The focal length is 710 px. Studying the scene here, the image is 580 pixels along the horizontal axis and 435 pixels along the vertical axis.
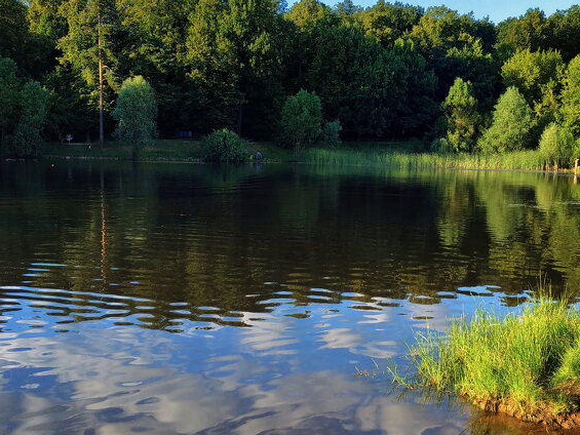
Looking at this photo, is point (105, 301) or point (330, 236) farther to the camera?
point (330, 236)

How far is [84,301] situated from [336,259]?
9.05 metres

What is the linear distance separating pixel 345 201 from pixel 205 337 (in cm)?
2996

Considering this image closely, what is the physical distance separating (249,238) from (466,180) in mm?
47174

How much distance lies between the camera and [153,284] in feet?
59.1

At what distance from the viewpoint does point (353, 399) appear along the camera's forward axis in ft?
33.6

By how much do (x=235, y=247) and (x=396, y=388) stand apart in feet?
45.1

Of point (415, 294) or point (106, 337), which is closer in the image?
point (106, 337)

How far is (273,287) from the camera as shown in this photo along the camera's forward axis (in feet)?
59.2

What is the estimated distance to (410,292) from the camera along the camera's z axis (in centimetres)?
1804

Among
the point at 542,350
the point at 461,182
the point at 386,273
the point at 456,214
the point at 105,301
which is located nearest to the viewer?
the point at 542,350

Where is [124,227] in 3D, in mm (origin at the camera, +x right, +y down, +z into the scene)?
(-6668, 426, 28600)

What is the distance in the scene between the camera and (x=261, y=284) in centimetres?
1838

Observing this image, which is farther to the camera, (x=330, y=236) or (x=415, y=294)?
(x=330, y=236)

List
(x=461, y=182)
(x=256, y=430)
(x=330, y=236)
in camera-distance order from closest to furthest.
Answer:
1. (x=256, y=430)
2. (x=330, y=236)
3. (x=461, y=182)

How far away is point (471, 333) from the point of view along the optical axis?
37.9 feet

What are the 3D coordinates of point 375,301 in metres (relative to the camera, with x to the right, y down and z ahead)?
(2.05, 2.03, 16.90)

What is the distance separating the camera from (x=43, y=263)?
20505 millimetres

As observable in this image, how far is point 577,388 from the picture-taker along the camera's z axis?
10.3m

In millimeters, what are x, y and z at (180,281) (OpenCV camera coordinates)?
(-2874, 1696, 18427)

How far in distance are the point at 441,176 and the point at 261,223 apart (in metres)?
46.4

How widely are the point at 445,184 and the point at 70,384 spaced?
54405 mm

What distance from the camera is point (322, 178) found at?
66849mm
